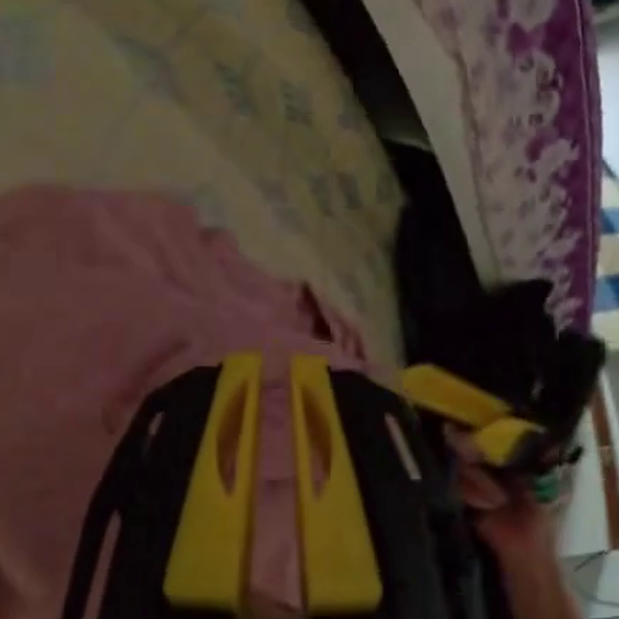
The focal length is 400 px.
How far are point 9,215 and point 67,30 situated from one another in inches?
7.03

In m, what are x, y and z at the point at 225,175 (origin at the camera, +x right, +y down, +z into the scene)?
(-0.081, -0.133, 0.384)

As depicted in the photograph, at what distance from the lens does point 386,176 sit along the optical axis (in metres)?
0.872

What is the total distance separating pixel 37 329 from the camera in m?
0.177

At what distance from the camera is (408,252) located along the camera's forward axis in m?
0.890

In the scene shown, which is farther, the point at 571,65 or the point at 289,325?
the point at 571,65

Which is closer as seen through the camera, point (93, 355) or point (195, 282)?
point (93, 355)

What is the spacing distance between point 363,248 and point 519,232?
17.19 inches

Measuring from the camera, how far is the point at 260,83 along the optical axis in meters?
0.492

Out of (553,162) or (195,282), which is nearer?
(195,282)

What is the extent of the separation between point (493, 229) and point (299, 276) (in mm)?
617

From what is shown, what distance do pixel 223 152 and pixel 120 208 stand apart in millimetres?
173

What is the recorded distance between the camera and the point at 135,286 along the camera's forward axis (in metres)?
0.238

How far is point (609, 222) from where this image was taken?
163.6cm

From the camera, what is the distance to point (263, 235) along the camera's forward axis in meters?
0.419

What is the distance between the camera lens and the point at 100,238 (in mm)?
227

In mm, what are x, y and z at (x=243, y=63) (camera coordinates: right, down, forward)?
(-79, -314, 463)

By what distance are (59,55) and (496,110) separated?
26.02 inches

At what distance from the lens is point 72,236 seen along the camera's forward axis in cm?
21.1

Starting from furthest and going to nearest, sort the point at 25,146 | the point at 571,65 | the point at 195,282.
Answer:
the point at 571,65
the point at 195,282
the point at 25,146

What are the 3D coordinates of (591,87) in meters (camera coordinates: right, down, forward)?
(0.518, -0.422, 0.588)

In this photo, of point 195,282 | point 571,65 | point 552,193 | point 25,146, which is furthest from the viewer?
point 552,193

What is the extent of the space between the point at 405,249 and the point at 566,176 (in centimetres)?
39.9
